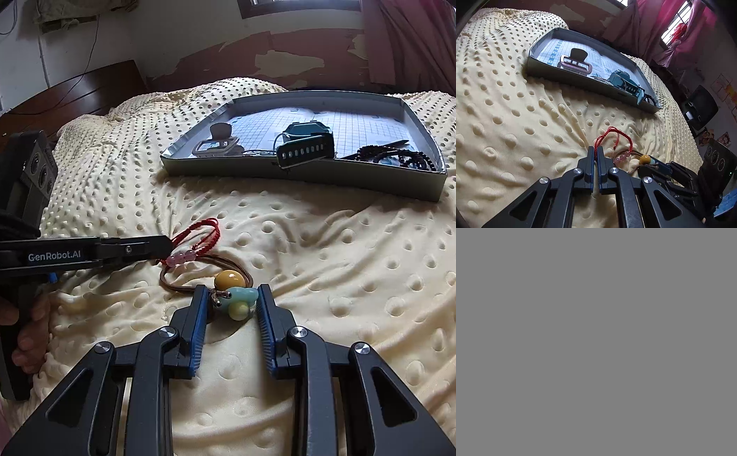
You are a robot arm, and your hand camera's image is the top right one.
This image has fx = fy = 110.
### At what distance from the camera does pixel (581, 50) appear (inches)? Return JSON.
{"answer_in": 6.6}

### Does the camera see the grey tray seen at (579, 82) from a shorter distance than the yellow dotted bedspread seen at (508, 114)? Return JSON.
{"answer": false}

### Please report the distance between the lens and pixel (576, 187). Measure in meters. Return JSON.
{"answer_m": 0.065}

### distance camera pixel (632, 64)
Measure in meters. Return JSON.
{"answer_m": 0.384}

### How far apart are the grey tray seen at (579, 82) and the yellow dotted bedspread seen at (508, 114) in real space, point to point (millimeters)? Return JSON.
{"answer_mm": 120}

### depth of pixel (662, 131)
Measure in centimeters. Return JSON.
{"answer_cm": 24.9}

